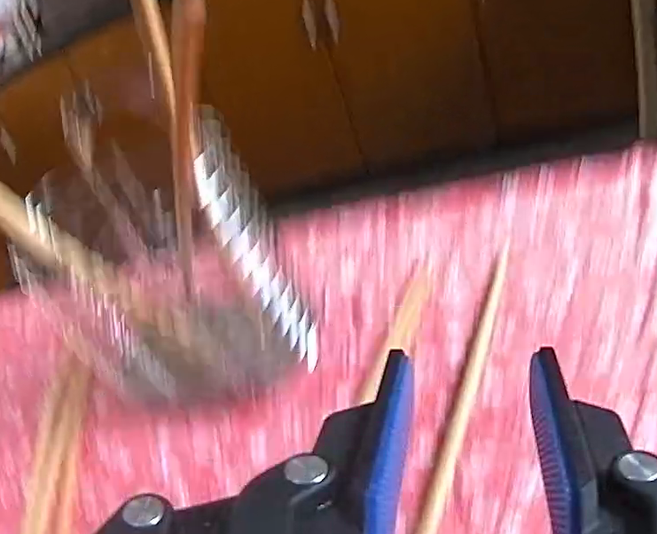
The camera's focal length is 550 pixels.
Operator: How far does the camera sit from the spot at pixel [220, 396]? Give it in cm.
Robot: About 30.9 centimeters
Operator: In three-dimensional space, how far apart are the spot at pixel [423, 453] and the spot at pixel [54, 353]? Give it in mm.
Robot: About 327 millimeters
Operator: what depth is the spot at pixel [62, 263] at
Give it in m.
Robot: About 0.283 meters
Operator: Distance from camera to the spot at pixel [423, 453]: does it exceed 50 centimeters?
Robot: No
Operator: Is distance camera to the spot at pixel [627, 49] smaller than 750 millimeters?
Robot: No
